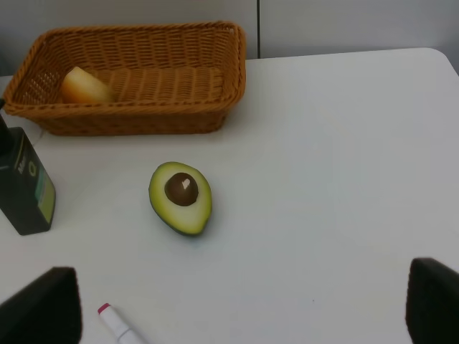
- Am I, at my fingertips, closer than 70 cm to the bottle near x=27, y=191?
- Yep
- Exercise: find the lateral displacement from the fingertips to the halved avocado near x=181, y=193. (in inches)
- Left 2.0 in
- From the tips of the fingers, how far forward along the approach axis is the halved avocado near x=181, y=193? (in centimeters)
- 30.1 cm
